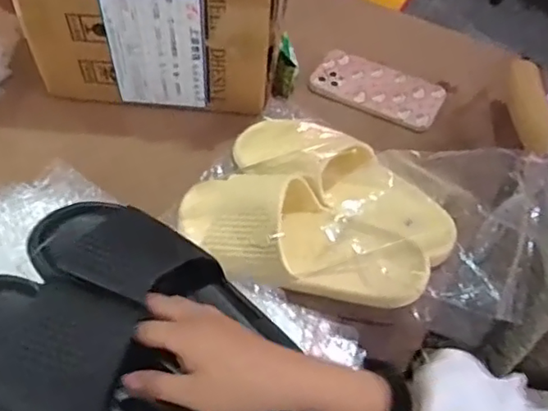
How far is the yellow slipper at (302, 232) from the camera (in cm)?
59.3
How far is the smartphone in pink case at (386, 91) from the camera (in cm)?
74.3
